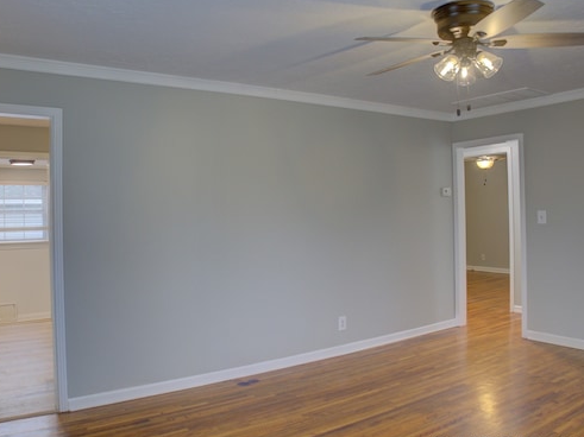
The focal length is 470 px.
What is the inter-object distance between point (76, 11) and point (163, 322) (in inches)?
87.8

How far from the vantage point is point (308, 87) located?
13.2ft

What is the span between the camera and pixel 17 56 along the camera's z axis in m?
2.98

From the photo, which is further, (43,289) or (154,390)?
(43,289)

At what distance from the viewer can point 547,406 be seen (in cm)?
331

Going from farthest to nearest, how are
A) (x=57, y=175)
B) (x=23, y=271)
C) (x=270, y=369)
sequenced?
(x=23, y=271) > (x=270, y=369) > (x=57, y=175)

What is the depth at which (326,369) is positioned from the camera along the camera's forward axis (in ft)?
13.4

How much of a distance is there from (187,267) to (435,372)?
2.24 metres

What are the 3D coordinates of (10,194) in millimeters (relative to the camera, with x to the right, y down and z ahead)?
(-3891, -336, 6286)

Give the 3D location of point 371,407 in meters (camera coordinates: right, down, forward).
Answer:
(0.55, 1.31, 3.30)

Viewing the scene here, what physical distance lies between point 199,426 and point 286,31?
98.8 inches

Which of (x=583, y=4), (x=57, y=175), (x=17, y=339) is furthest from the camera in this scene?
(x=17, y=339)

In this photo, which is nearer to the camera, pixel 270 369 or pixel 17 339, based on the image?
pixel 270 369

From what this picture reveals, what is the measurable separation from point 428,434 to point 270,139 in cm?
253

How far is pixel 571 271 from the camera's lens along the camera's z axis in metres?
4.60

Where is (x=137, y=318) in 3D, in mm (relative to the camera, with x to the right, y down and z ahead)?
(-1151, 746, 3455)

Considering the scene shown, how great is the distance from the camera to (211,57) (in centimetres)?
315

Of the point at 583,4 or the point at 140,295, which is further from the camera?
the point at 140,295

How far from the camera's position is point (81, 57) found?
10.0 feet

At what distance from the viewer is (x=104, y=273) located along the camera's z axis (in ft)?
10.9

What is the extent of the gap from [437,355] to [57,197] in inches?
139

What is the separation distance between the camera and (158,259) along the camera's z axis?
11.6ft

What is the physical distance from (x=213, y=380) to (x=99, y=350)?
947 mm
